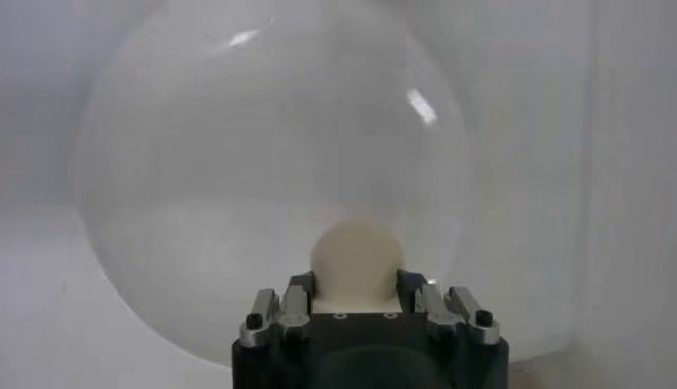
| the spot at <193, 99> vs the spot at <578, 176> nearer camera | the spot at <193, 99> |
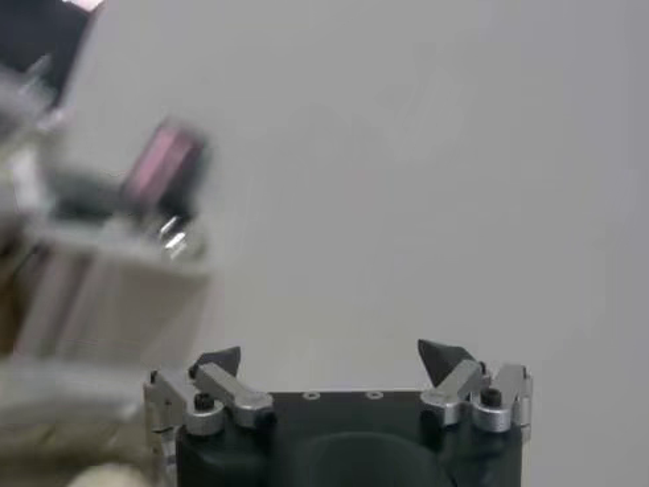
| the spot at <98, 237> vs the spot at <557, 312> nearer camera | the spot at <557, 312> |
